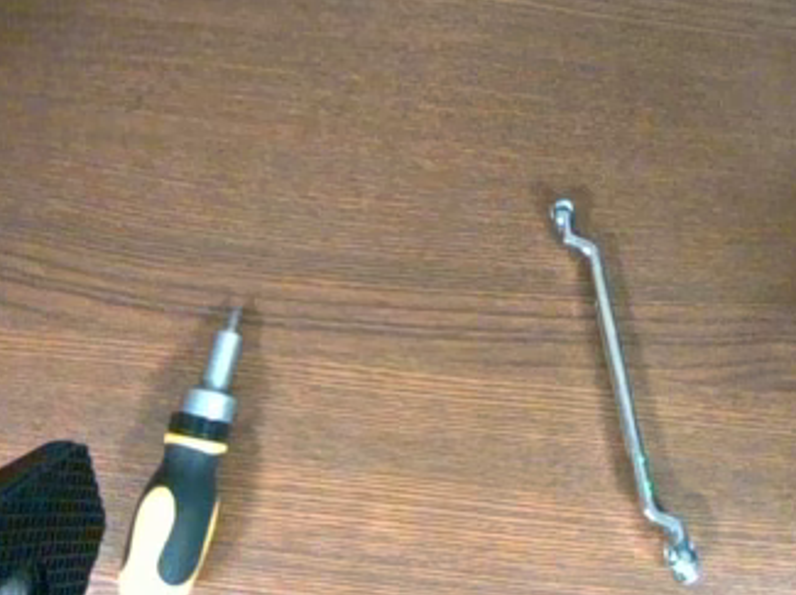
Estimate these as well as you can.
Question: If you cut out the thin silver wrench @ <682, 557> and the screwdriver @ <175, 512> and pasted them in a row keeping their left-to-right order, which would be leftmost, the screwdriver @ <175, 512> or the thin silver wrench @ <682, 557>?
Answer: the screwdriver

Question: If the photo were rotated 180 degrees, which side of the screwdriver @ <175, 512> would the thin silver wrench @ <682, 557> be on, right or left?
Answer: left

